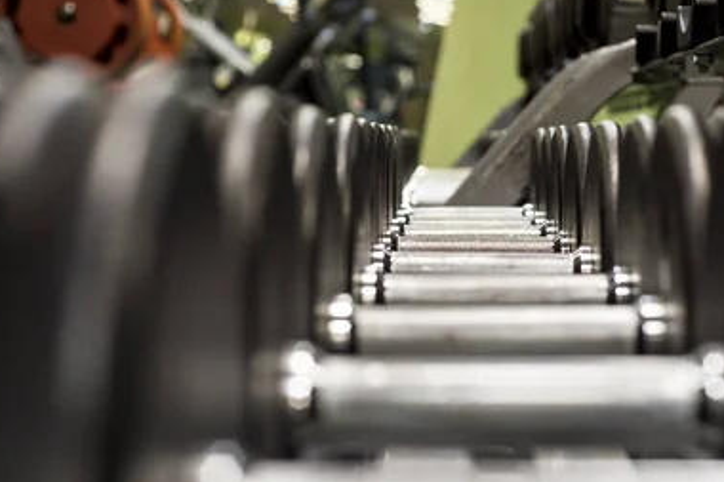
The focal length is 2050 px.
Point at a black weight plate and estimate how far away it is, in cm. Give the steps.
Position in the image: (261, 241)
Endpoints: (254, 88), (273, 454)
Size in the image = √((273 − 254)² + (454 − 88)²) = 366 px
Actual size ≈ 11.3 cm
Depth = focal length × actual size / size in the image = 2050 × 11.3 / 366 = 63.3 cm
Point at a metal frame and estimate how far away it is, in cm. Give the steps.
Position in the image: (545, 111)
Endpoints: (452, 204), (631, 40)
Size in the image = √((631 − 452)² + (204 − 40)²) = 243 px
Actual size ≈ 21.0 cm
Depth = focal length × actual size / size in the image = 2050 × 21.0 / 243 = 177.2 cm
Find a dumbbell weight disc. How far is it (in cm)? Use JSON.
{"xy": [155, 353], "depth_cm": 50.3}
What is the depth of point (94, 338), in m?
0.46
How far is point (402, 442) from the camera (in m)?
0.70
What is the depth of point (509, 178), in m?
1.77
